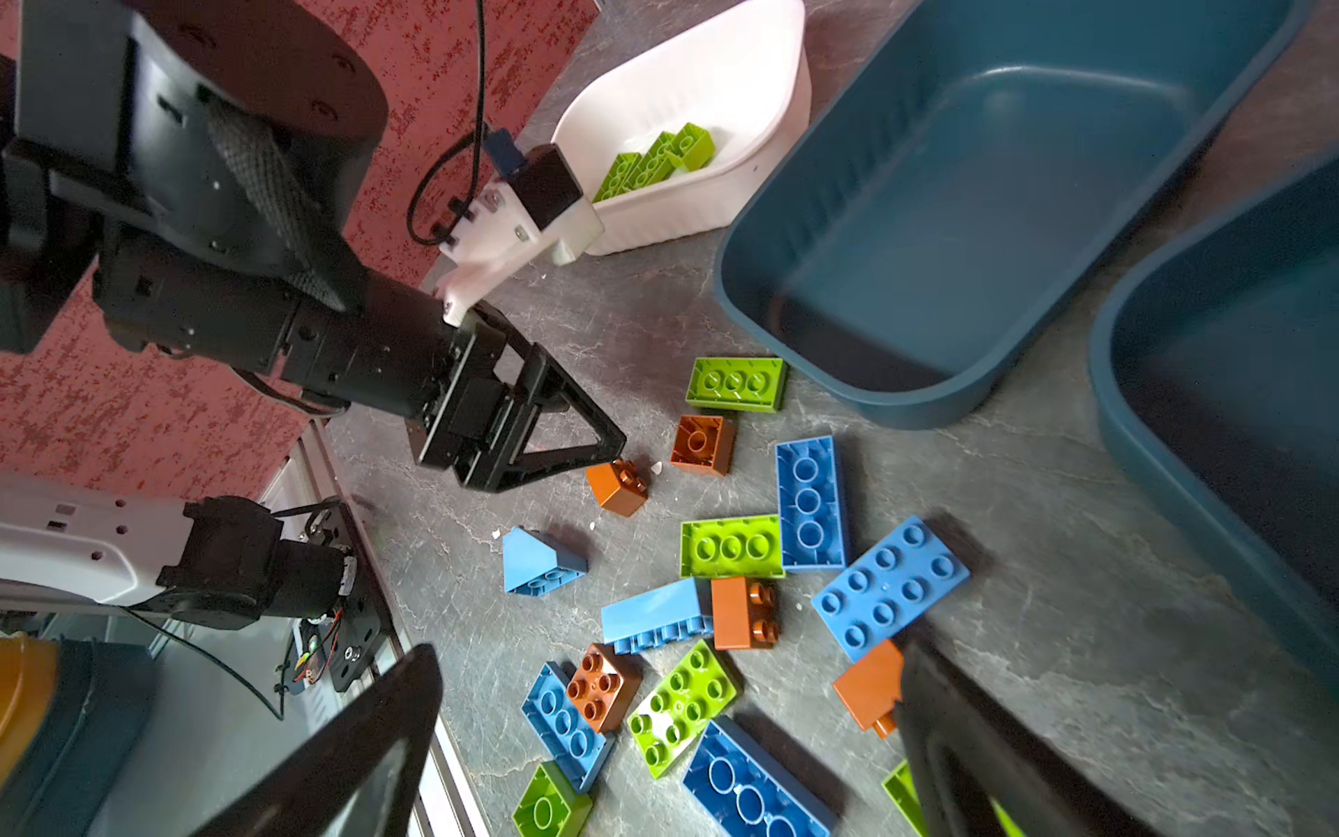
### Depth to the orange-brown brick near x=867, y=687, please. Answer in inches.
7.7 in.

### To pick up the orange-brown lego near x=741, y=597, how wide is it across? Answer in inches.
1.3 in.

